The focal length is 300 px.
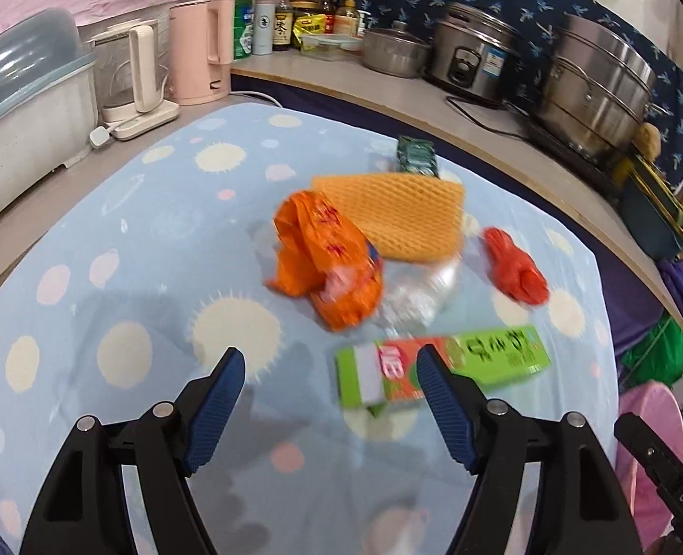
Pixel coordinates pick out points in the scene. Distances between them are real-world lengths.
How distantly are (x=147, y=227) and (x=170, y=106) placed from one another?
372mm

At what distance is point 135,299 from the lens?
188mm

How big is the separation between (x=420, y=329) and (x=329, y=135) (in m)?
0.30

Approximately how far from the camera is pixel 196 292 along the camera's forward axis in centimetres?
20.4

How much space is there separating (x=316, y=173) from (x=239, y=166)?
0.09m

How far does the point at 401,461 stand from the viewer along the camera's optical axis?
15.9 centimetres

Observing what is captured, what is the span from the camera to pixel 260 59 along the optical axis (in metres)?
0.60

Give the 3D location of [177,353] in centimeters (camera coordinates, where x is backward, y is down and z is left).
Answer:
(-17.3, 5.2, 11.1)

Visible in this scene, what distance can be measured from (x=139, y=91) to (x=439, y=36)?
703mm

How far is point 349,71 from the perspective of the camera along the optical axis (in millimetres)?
586

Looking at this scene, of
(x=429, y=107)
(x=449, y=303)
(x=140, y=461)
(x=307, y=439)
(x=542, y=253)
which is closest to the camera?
(x=140, y=461)

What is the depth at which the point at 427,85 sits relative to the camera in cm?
62.2

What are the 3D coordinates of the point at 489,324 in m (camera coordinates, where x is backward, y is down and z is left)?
(-0.236, 0.041, -0.131)

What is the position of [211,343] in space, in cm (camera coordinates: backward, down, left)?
(-18.3, 4.6, 8.8)

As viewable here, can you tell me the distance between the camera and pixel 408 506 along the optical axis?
0.14m

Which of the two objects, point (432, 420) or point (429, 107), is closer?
point (432, 420)

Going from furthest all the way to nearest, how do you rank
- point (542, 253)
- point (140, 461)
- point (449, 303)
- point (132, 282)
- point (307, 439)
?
point (542, 253), point (449, 303), point (132, 282), point (307, 439), point (140, 461)

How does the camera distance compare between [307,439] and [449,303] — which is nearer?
[307,439]

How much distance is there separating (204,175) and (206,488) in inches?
11.75

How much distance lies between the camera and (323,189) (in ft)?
0.73

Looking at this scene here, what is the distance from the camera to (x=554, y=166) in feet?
1.52

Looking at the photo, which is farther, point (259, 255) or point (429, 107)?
point (429, 107)

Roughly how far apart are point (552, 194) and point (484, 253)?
0.24 m
